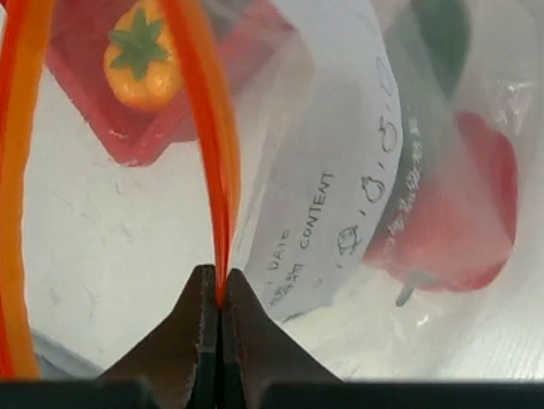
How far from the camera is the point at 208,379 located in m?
0.083

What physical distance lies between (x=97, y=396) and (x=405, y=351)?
1.164ft

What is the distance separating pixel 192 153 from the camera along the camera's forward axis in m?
0.422

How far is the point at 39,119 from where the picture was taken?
48.7 centimetres

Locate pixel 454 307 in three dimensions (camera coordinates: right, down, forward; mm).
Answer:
(107, 61, 354)

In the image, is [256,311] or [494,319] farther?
[494,319]

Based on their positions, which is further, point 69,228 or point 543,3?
point 69,228

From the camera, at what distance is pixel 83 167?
0.470m

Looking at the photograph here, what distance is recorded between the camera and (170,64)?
0.348 metres

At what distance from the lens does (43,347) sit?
0.507 meters

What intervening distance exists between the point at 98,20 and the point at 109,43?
0.068 feet

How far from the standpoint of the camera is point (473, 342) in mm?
351

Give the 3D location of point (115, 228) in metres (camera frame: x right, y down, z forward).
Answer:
(-0.126, 0.019, 0.460)

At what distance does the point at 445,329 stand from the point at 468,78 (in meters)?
0.148

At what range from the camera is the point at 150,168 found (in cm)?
44.1

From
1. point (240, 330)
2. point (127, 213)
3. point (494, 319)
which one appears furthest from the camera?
point (127, 213)

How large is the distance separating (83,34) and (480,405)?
1.257 feet
